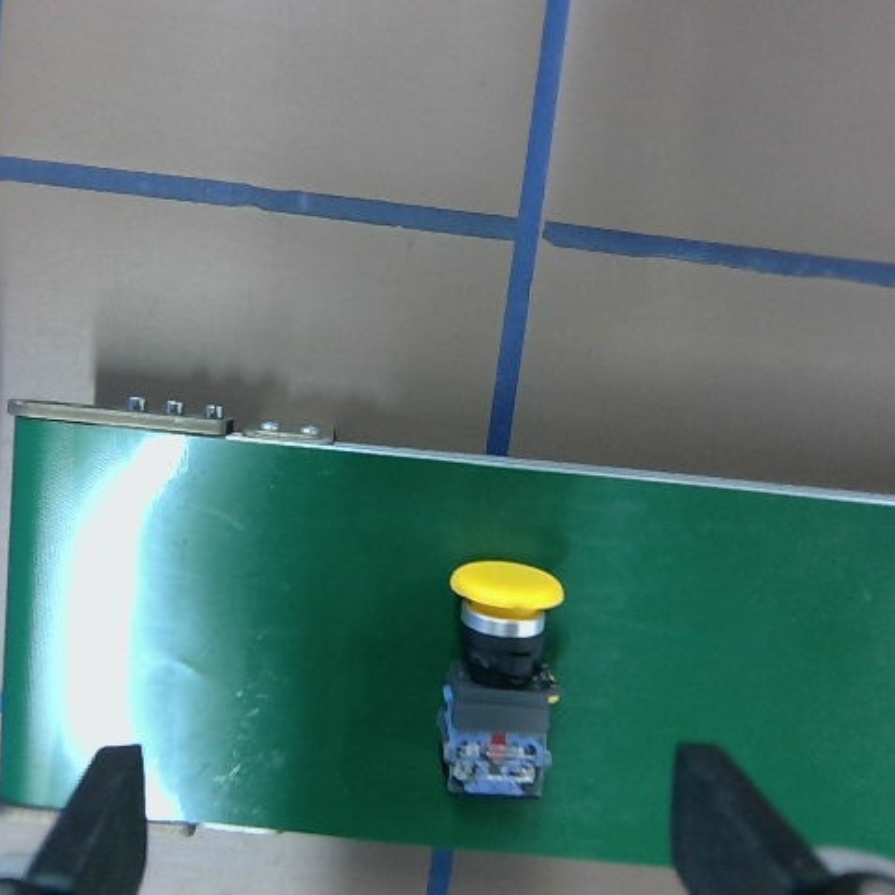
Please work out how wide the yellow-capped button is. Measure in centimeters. 2.1 centimetres
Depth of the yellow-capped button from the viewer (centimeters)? 31.1 centimetres
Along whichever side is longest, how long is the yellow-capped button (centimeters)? 4.1 centimetres
